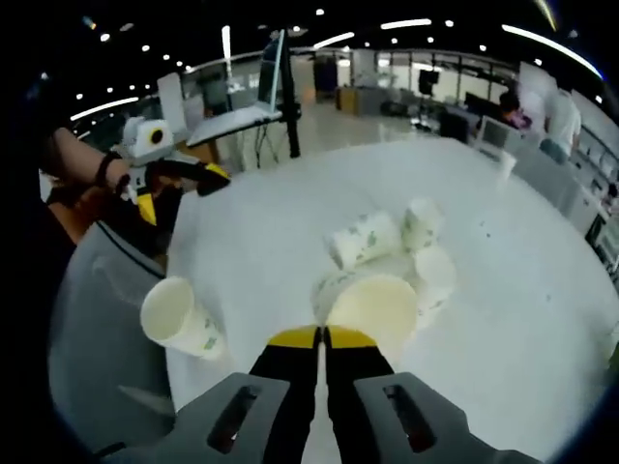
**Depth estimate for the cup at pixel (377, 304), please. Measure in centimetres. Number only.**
12.1

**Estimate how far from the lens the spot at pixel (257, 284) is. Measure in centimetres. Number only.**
27.9

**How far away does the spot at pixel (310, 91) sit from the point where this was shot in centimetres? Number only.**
467.5

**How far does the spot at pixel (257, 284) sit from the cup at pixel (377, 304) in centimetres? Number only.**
20.3

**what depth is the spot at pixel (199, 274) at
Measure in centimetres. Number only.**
29.5

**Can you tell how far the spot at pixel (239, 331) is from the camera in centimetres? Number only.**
22.6

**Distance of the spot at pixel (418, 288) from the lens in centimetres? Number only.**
18.8

